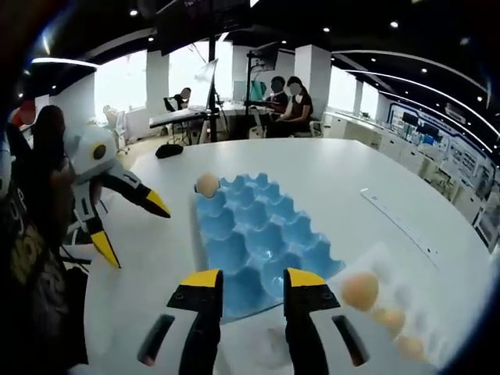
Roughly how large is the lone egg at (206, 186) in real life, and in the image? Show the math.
Actual size ≈ 3.9 cm
Edges: (201, 194), (214, 175)
Size in pixels = √((214 − 201)² + (194 − 175)²) = 23 px
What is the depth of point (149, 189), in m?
0.21
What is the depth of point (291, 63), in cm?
373.7
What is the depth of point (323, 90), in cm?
344.0
